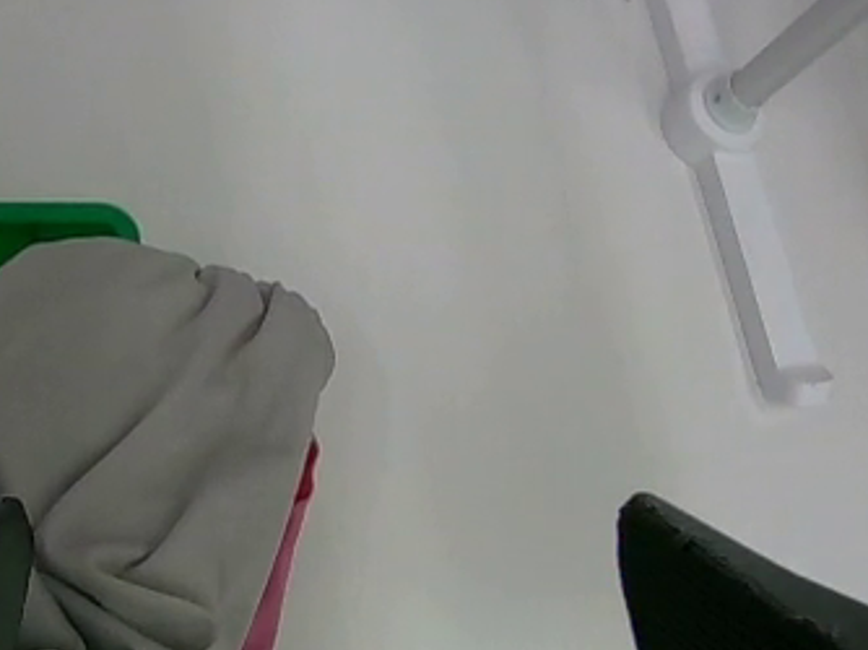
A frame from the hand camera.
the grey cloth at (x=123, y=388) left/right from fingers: left: 6.1 cm
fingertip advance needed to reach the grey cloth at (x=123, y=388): 13.0 cm
